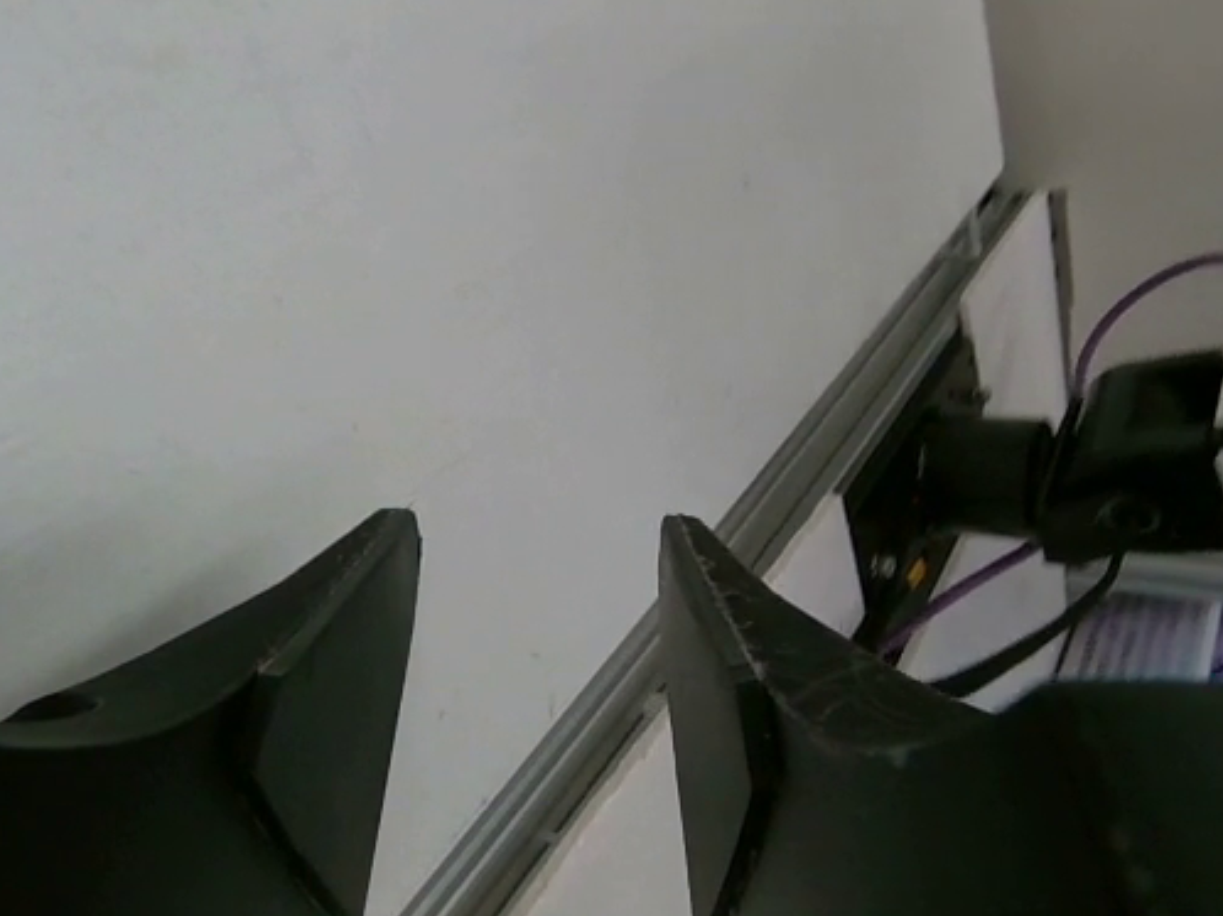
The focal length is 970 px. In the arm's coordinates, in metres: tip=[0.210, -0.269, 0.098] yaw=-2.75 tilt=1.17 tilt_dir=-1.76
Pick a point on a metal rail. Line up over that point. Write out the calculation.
Metal rail: at (787, 489)
Going straight down, the gripper lands at: (217, 505)
Gap right in the picture ≈ 0.263 m
Gap up in the picture ≈ -0.011 m
Picture right, in the arm's axes = (cos(yaw), sin(yaw)) = (cos(-2.75), sin(-2.75)) = (-0.924, -0.382)
Picture up, in the arm's axes = (-sin(yaw), cos(yaw)) = (0.382, -0.924)
Move = gap right · picture right + gap up · picture up = 0.263 · (-0.924, -0.382) + (-0.011) · (0.382, -0.924) = (-0.247, -0.090) m
Goal = tip + move = (0.210, -0.269) + (-0.247, -0.090) = (-0.037, -0.359) m
Length of the move = √((-0.247)² + (-0.090)²) = 0.263 m
Lined up before the move (within 0.02 m)? 0.263 ≥ 0.02, so no
